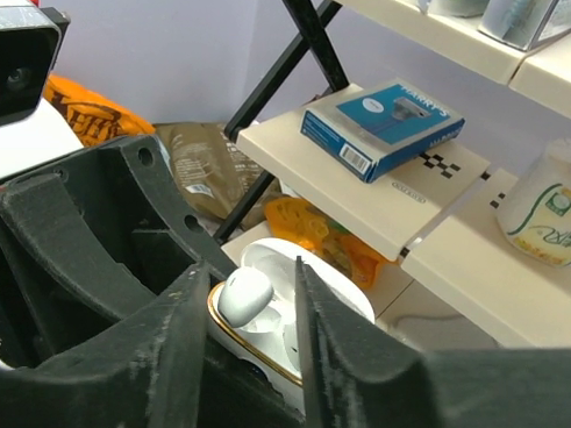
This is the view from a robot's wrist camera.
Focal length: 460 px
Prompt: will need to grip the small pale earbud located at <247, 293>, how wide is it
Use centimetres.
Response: Around 1.9 centimetres, I'd say.

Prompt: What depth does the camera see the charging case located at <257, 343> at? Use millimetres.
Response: About 148 millimetres from the camera.

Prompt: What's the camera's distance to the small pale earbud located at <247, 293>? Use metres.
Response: Close to 0.144 metres.

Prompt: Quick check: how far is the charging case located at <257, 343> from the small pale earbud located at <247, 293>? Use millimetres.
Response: It comes to 18 millimetres.

